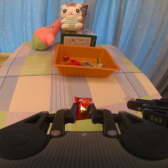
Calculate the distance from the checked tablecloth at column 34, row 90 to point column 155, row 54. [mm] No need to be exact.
1171 mm
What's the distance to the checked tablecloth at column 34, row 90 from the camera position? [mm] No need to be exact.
313 mm
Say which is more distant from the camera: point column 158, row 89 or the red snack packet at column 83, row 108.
Point column 158, row 89
